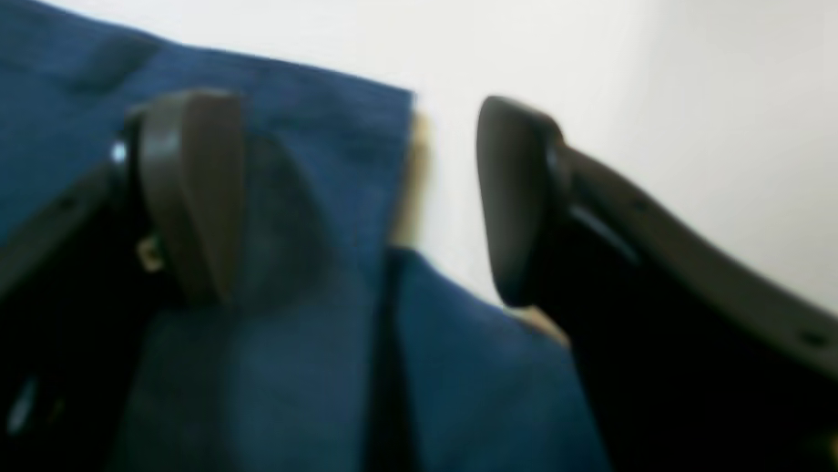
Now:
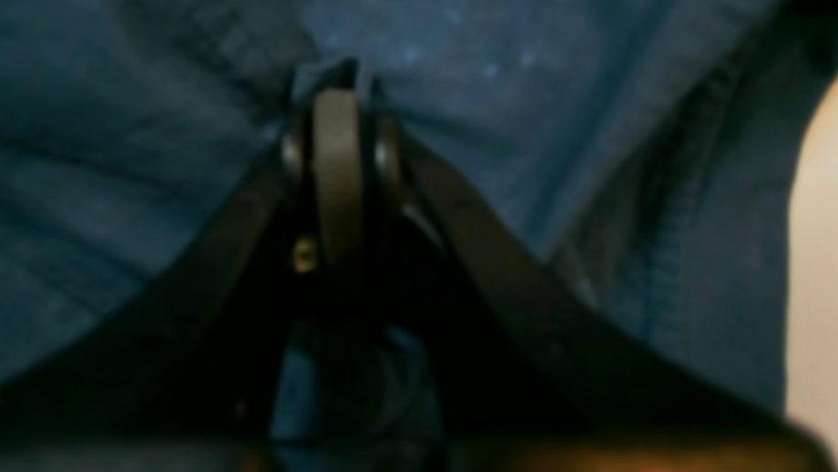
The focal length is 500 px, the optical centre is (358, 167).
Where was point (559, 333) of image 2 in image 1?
on the gripper
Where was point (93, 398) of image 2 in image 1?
on the gripper
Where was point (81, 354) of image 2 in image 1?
on the gripper
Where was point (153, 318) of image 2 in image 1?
on the gripper
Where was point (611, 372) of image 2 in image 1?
on the gripper
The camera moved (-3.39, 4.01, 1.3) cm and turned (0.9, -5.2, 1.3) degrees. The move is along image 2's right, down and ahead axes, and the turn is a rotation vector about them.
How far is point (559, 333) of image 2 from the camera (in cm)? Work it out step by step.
Same point in image 1: it moves with the camera, so can't triangulate
Depth ≈ 5.8 cm
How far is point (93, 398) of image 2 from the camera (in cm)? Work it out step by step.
Same point in image 1: it moves with the camera, so can't triangulate
Depth ≈ 4.8 cm
